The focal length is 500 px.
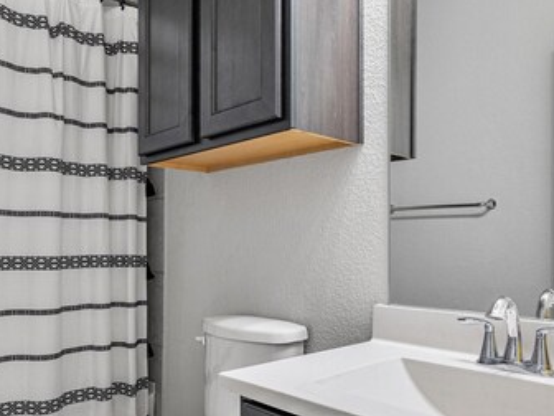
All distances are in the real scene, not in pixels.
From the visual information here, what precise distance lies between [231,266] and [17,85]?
3.48ft

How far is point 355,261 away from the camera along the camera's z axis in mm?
1391

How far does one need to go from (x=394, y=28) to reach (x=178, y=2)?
64cm

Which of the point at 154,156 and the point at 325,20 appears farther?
the point at 154,156

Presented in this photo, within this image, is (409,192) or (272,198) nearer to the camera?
(409,192)

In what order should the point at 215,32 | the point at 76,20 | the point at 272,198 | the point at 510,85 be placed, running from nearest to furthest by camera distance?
the point at 510,85, the point at 215,32, the point at 272,198, the point at 76,20

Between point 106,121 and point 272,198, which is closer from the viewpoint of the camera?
point 272,198

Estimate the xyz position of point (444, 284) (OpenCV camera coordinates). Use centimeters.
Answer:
(40, 19, 121)

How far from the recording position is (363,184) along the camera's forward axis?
1384mm

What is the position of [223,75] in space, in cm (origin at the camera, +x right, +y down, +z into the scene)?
(-15, -36, 137)

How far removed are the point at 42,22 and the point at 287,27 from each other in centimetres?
121

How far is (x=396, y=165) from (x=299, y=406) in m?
0.73

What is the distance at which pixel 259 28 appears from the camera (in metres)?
1.26

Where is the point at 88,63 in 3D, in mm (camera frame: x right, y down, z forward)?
(-784, -593, 2071)

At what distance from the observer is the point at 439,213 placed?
124 cm

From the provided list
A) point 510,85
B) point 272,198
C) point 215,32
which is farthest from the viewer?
point 272,198

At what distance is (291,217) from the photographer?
158 centimetres

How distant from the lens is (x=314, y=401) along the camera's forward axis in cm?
77

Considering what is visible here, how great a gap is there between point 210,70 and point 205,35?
0.10 m

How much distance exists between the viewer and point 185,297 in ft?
6.69

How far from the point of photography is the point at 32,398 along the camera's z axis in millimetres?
1798

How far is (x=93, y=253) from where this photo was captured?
2.00 meters

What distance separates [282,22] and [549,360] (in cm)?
94
